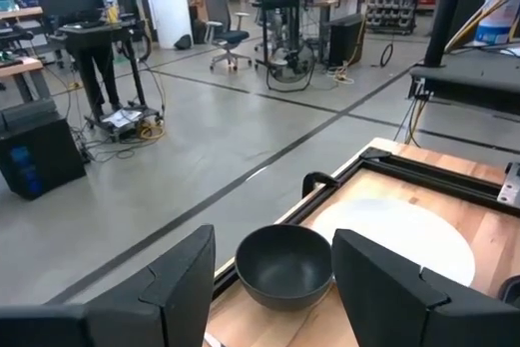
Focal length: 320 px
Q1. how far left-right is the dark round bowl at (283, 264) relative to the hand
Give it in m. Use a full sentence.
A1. Lining my fingers up with the dark round bowl at (283, 264) takes a sideways move of 0.054 m right.

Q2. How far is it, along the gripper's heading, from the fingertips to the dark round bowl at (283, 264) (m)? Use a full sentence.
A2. The along-axis distance from the fingertips to the dark round bowl at (283, 264) works out to 0.362 m.

